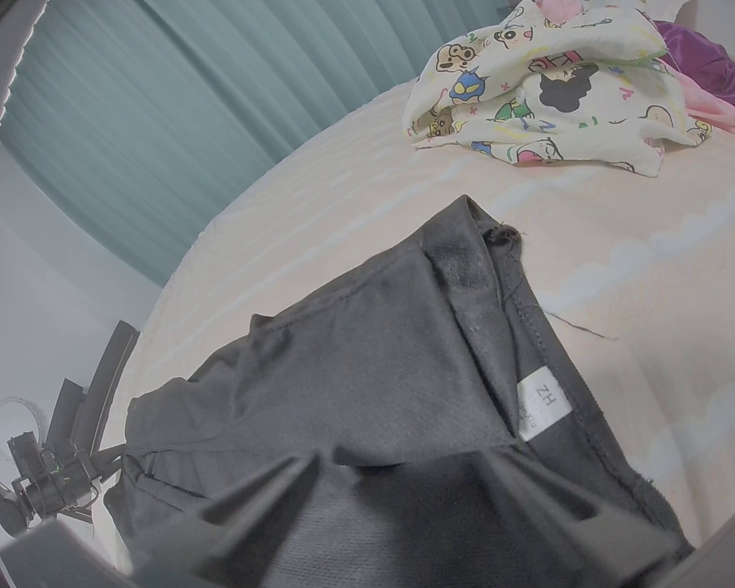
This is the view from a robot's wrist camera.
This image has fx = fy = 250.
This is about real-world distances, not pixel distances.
- point x=193, y=310 / point x=366, y=177 distance: 0.368 m
- camera depth of point x=285, y=153: 1.368 m
- range to point x=366, y=177: 0.293 m
- point x=285, y=153 distance from point x=414, y=496: 1.662 m
- camera-to-point x=579, y=361 distance: 0.073 m
